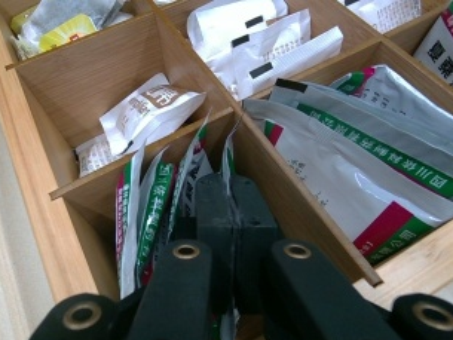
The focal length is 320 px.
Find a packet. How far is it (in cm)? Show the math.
Location: (152, 113)
Endpoints: (110, 143), (182, 89)
Size in pixels = √((182 - 110)² + (143 - 89)²) = 90 px
Actual size ≈ 4.1 cm
Distance = focal length × actual size / size in pixels = 320 × 4.1 / 90 = 14.6 cm
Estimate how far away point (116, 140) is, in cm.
14.7
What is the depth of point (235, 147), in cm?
11.7
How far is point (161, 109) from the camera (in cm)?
13.8
